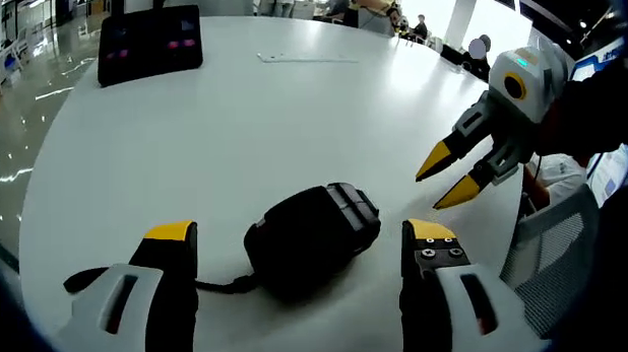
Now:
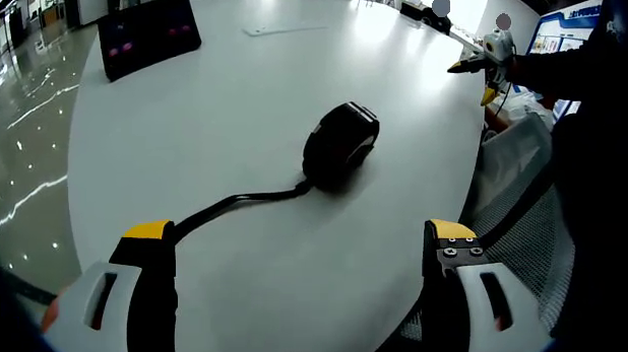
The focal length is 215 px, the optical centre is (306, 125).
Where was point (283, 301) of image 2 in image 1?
out of view
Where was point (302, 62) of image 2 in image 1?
[313, 99]
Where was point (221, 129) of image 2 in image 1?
[176, 170]
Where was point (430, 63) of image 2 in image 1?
hidden
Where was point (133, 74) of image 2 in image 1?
[126, 83]
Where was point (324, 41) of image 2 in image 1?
[349, 76]
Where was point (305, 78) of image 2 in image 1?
[309, 120]
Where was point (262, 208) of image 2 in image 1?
hidden
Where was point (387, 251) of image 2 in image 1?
out of view
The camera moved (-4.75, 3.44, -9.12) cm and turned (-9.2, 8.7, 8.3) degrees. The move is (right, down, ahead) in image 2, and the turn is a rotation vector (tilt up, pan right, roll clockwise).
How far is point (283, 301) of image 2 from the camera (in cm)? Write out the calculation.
Match in image 1: out of view, so can't triangulate
Depth by eye ≈ 14.0 cm
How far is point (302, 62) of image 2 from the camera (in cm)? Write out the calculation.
Match in image 1: (313, 99)
Lens distortion: small
With the camera's turn undone = (313, 99) rotated by (9.2, -8.7, -8.3) degrees = (273, 64)
Disparity in x = 273 - 302 = -29 px
Pixels from centre = 273 - 306 = -33 px
Depth = (focal length · move right - pixels from centre · move ahead) / disparity = (215 · (-4.75) - (-33) · (-9.12)) / (-29) = (-1021.25 - 300.96) / (-29) = -1322.21 / (-29) = 45.6 cm
